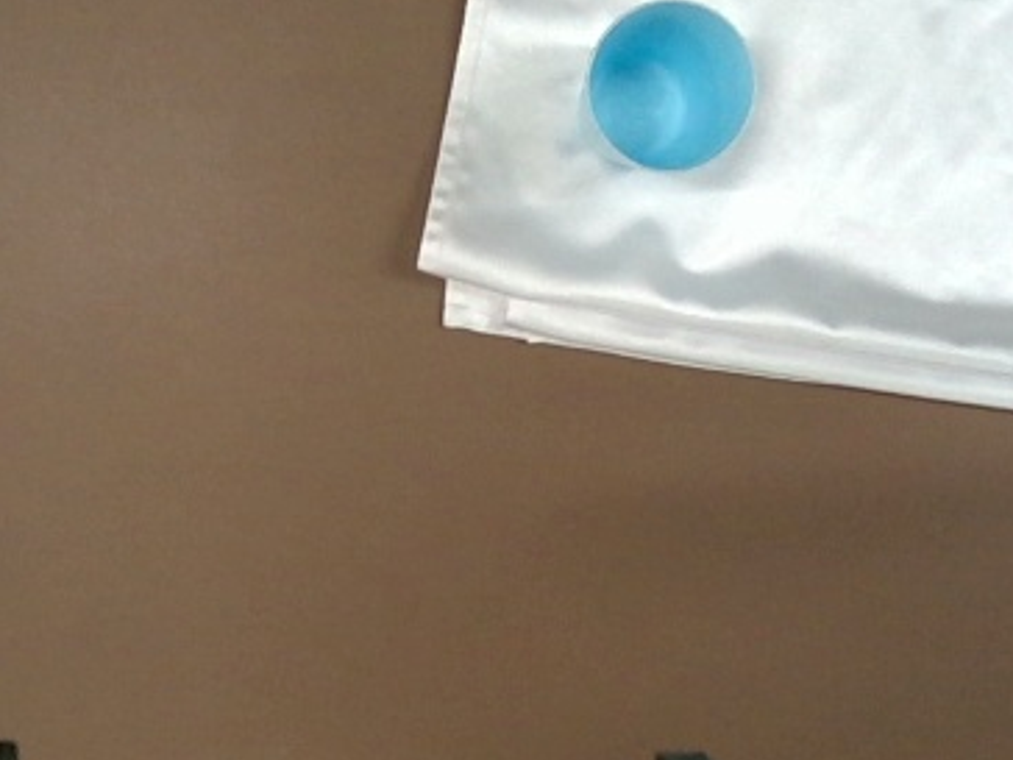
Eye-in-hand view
**Is the breadth of the blue cup at 674,84 smaller than 160 mm?**
yes

**Who's farther from the camera here, the blue cup at 674,84 or the cloth at 955,48?**
cloth

**distance from the blue cup at 674,84 to the cloth at 955,48 in mm? Digits only.**
184

